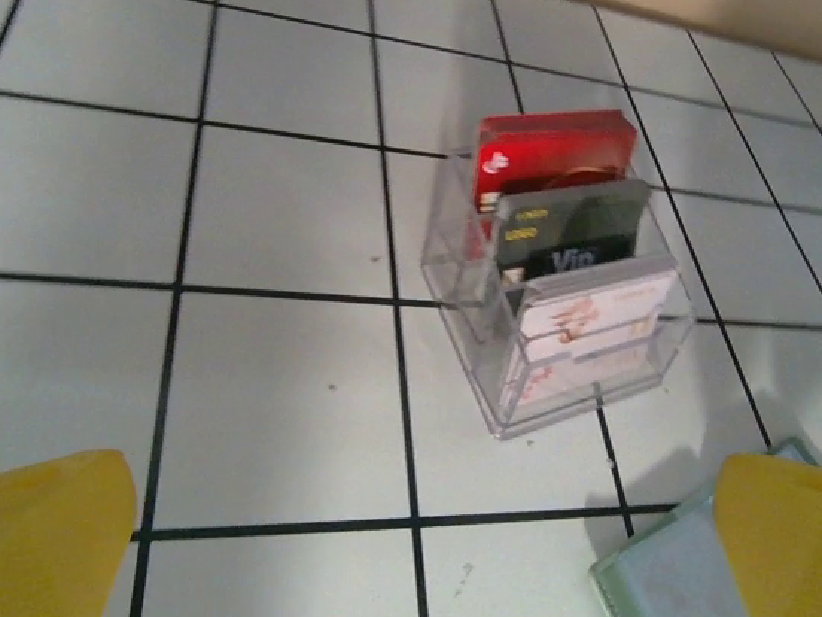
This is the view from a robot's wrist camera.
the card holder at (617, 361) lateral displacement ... 3.8 in right
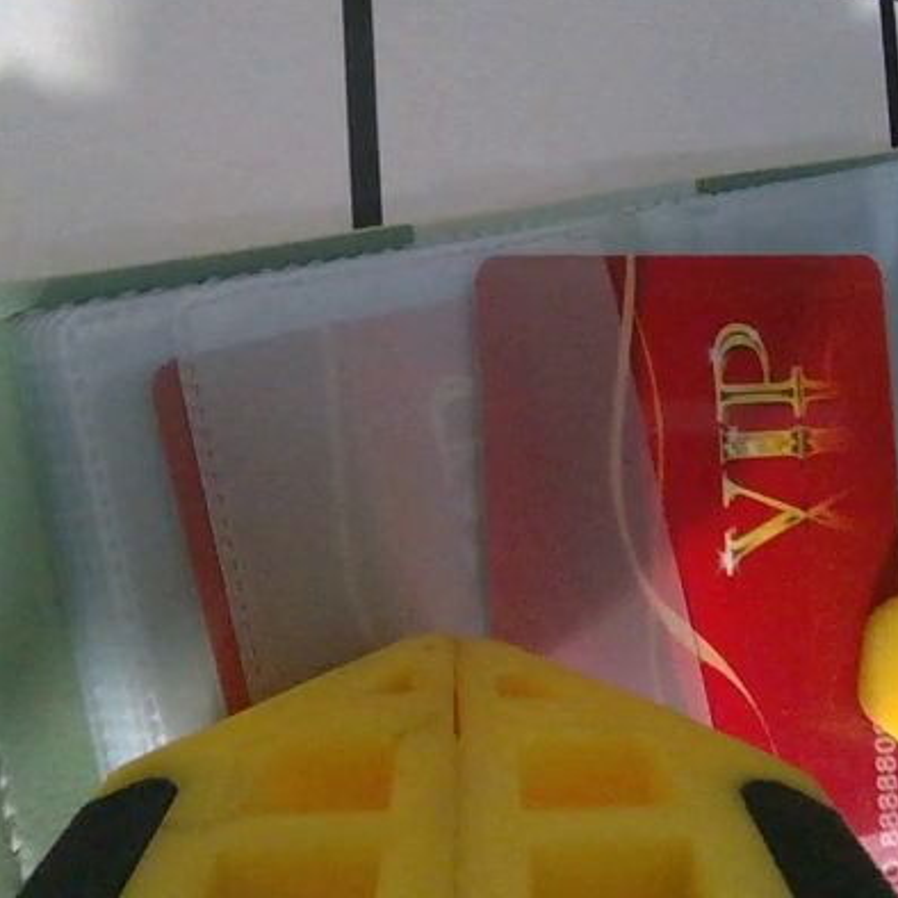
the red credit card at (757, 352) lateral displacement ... 1.5 in right
